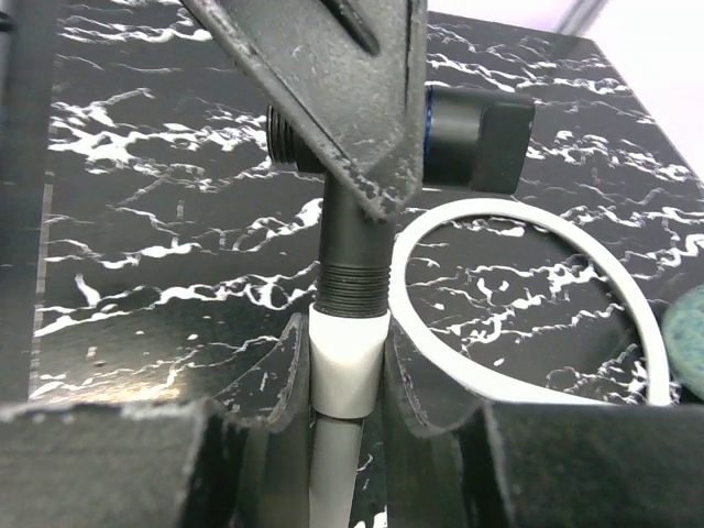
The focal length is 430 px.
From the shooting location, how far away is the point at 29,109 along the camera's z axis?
31.2 cm

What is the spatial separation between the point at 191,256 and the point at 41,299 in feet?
0.286

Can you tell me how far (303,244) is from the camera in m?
0.318

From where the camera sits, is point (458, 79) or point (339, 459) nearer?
point (339, 459)

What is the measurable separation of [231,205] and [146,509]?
29.7cm

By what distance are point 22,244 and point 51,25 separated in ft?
0.701

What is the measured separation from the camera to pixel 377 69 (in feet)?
0.297

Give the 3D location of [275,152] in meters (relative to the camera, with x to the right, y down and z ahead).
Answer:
(-0.020, -0.029, 0.109)

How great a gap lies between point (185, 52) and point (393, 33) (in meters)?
0.366

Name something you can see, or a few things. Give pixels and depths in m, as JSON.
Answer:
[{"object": "black fitting", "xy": [477, 136], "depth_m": 0.097}, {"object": "black threaded stub", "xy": [355, 281], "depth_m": 0.111}]

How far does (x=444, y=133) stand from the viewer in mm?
97

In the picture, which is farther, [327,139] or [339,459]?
[339,459]

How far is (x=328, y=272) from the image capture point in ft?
0.372

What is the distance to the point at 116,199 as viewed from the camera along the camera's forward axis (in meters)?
0.292

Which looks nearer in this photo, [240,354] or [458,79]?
[240,354]

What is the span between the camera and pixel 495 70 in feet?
1.739

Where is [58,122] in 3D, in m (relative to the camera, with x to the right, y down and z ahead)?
(-0.216, -0.106, 0.309)

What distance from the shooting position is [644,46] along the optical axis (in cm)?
60.0
